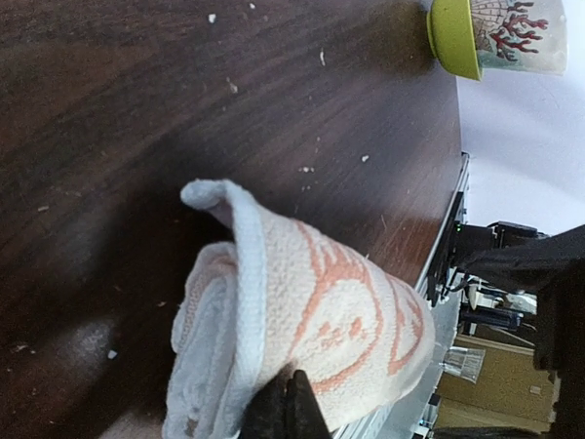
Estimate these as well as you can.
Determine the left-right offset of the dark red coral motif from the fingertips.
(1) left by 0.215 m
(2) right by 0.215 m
(2) right by 0.215 m
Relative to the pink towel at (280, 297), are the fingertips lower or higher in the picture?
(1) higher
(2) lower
(2) lower
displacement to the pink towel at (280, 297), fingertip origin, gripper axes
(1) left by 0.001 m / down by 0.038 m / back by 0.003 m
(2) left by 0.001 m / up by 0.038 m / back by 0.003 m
(2) left by 0.001 m / up by 0.038 m / back by 0.003 m
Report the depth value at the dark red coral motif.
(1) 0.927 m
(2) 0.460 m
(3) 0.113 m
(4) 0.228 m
(4) 0.228 m
